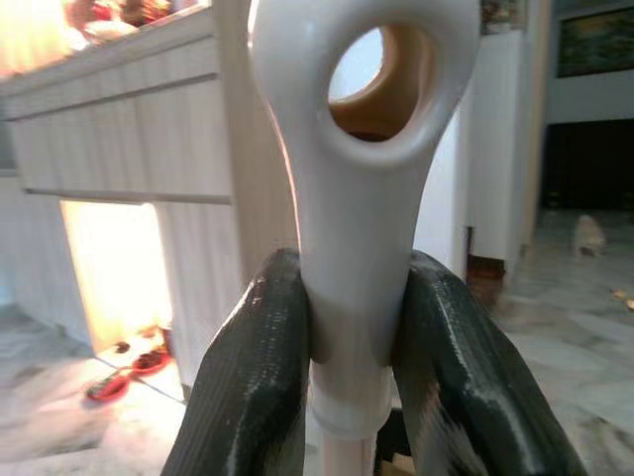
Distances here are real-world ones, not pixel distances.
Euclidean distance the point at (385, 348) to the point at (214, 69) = 108 cm.
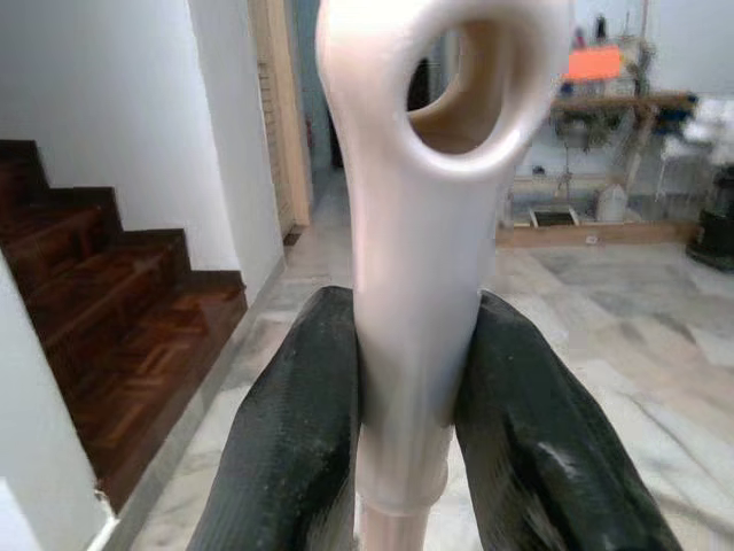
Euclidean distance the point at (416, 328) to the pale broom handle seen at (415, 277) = 1 cm.
